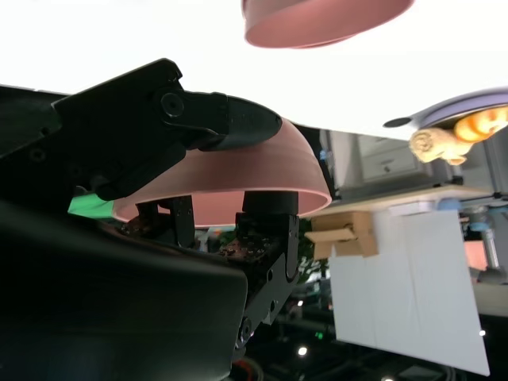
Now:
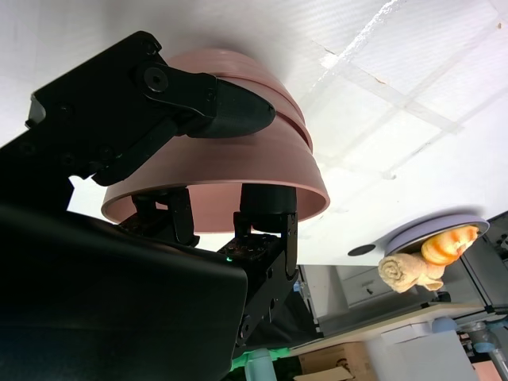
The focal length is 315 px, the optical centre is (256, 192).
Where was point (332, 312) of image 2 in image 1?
[349, 184]
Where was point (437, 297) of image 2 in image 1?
[451, 180]
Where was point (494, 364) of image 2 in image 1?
[483, 243]
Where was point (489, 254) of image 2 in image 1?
out of view
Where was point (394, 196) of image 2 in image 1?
[447, 68]
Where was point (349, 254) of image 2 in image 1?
[384, 125]
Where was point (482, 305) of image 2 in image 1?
[491, 192]
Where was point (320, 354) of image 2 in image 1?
[330, 218]
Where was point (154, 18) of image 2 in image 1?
out of view
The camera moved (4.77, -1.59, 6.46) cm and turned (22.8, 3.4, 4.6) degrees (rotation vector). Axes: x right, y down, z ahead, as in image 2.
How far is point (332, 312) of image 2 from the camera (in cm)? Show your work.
Match in image 1: (349, 184)
Lens distortion: small
With the camera's turn undone = (349, 184) rotated by (-22.8, -3.4, -4.6) degrees = (339, 307)
Parallax in x = 339 - 332 = 7 px, too small to triangulate
Depth ≈ 190.5 cm
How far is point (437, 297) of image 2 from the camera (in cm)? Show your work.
Match in image 1: (451, 180)
Lens distortion: small
With the camera's turn undone = (451, 180) rotated by (-22.8, -3.4, -4.6) degrees = (439, 293)
Parallax in y = 293 - 297 = -4 px, too small to triangulate
Depth ≈ 158.7 cm
